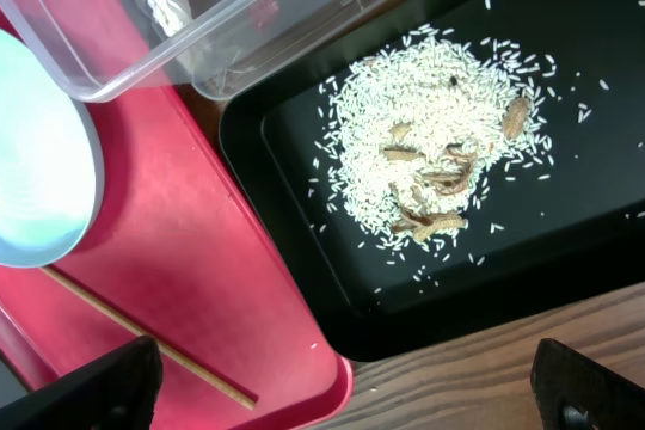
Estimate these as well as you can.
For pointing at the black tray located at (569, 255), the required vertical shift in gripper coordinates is down.
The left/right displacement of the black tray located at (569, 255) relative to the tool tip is 141 mm to the right.
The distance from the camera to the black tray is 246 mm.
